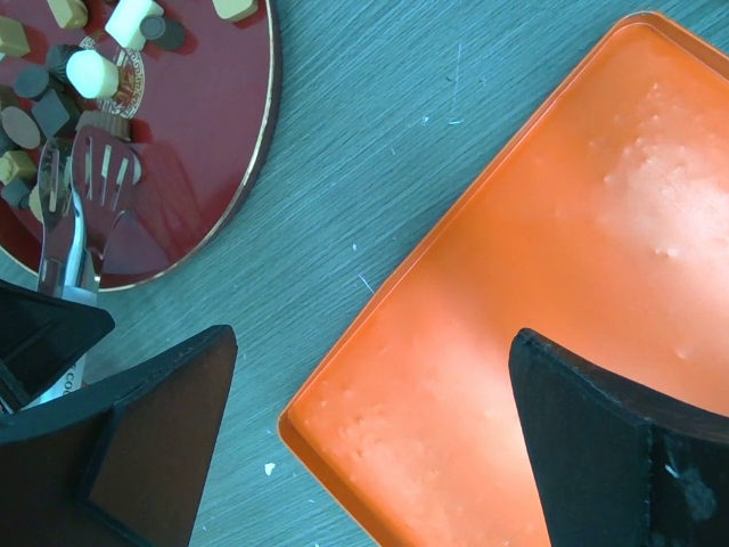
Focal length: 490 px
Prompt: Which way to the orange box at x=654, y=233 from the tool tip, left or right?
Response: Right

Prompt: In this wrist-cam shot, is the red plate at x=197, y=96 on the left or the right side of the fingers?
Response: Left

Prompt: The red plate: still ahead of the fingertips after they advance 100 millimeters in the direction they face?
Response: Yes

Prompt: Along the approach direction, how far is the orange box past the fingertips, in mm? Roughly is fine.
Response: 101 millimeters

